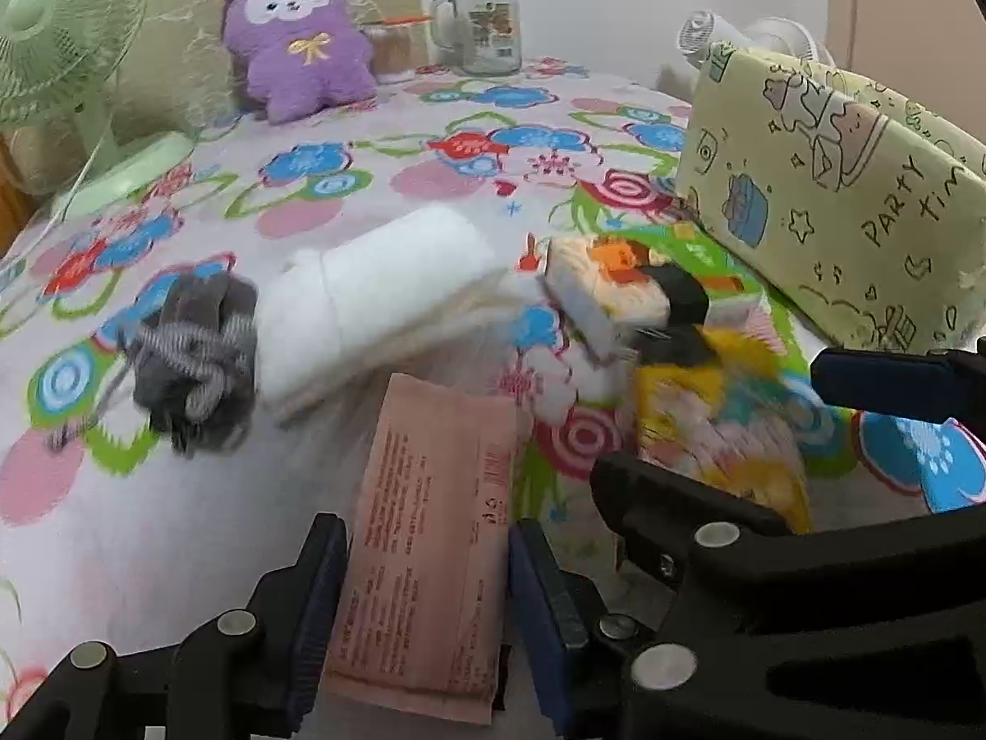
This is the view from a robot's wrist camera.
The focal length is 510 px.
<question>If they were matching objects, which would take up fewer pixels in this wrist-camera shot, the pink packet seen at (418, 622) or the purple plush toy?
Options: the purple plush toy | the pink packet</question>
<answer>the purple plush toy</answer>
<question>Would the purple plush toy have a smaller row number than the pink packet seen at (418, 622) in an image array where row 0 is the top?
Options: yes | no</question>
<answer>yes</answer>
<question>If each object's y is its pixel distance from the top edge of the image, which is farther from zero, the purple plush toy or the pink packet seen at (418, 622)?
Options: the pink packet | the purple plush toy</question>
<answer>the pink packet</answer>
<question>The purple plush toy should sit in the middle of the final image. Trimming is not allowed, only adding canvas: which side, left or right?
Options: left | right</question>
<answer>left</answer>
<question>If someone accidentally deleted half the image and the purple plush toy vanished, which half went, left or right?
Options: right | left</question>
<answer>left</answer>
